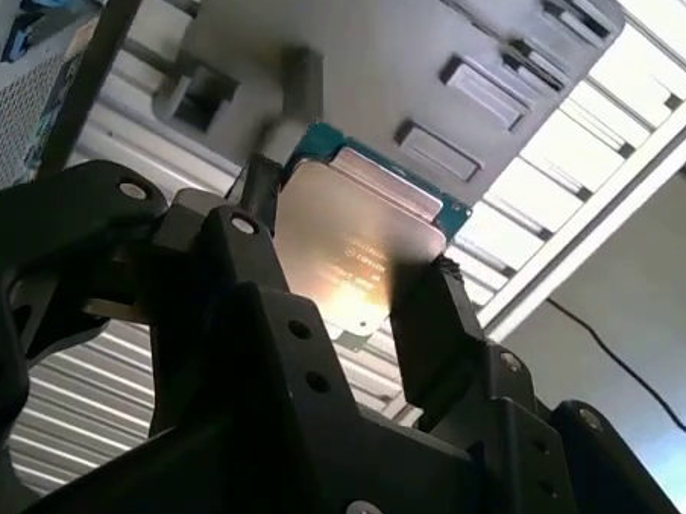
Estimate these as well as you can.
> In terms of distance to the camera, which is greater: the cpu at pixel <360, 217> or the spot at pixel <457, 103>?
The spot at pixel <457, 103>.
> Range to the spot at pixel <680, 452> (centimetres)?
191.7 centimetres.
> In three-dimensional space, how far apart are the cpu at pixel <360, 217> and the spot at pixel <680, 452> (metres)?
2.169 metres.
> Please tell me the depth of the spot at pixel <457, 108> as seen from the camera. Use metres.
0.380 metres.
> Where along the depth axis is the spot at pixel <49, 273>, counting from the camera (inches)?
3.3 inches.
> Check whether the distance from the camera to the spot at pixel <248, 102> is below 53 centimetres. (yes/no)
Yes.
